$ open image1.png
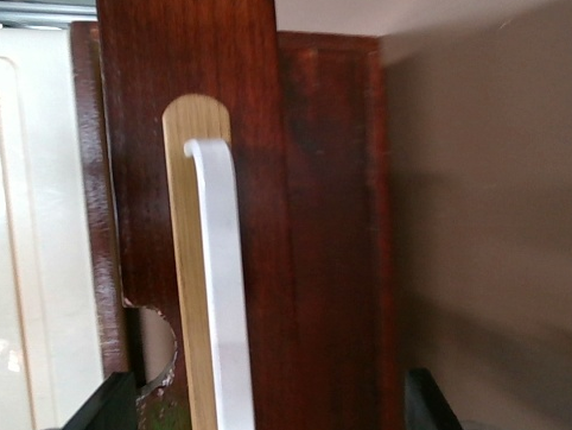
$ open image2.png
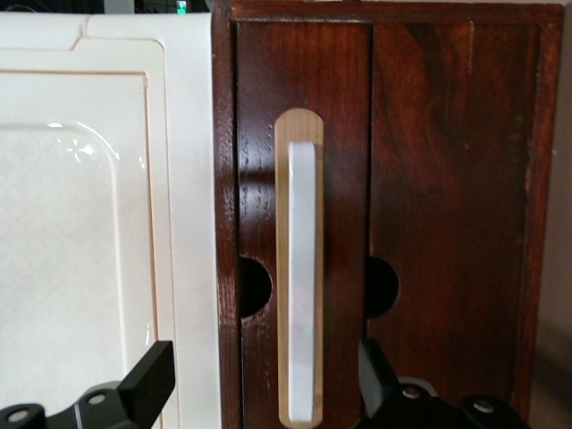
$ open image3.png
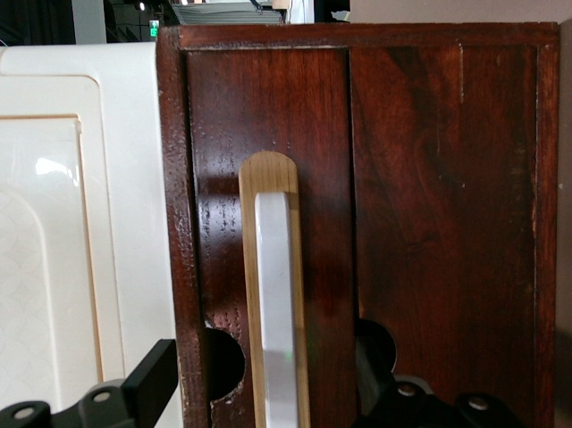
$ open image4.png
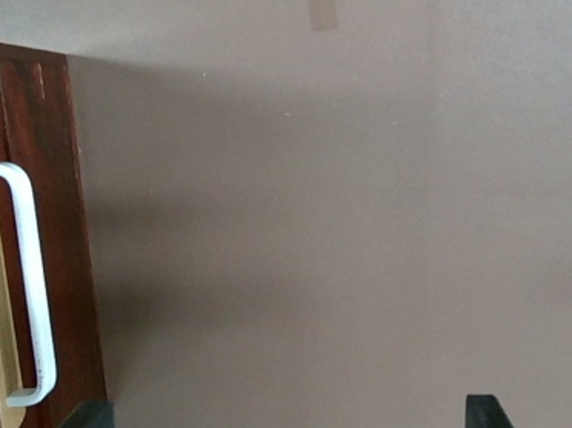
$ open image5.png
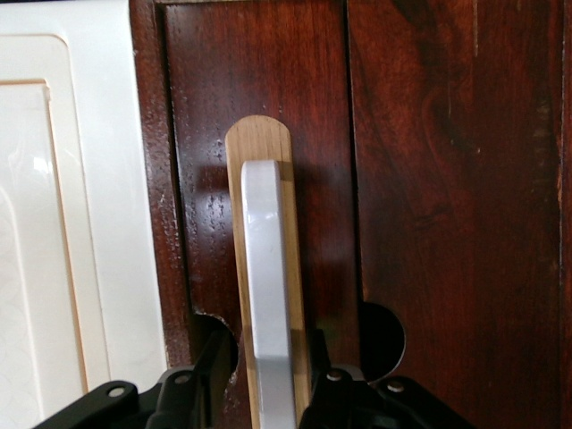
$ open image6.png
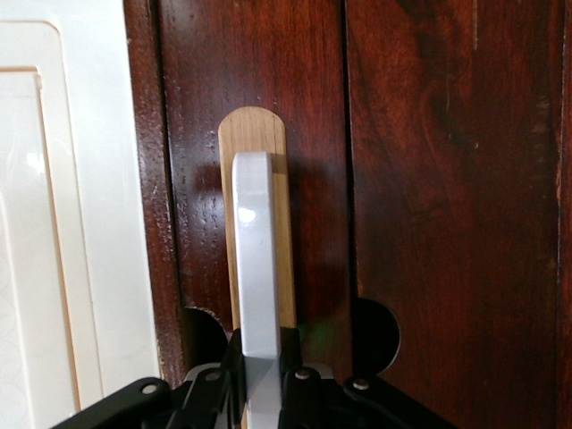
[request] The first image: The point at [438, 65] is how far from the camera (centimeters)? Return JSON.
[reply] {"result_cm": 26.3}
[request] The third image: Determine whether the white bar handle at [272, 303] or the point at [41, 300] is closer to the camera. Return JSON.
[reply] {"result": "white bar handle at [272, 303]"}
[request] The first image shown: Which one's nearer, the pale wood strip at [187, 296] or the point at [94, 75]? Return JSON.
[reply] {"result": "pale wood strip at [187, 296]"}
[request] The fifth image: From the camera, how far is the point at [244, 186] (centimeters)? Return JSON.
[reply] {"result_cm": 13.1}
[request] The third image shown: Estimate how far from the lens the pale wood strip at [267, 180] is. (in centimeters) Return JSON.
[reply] {"result_cm": 17.2}
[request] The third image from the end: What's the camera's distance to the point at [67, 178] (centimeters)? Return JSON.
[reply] {"result_cm": 54.0}
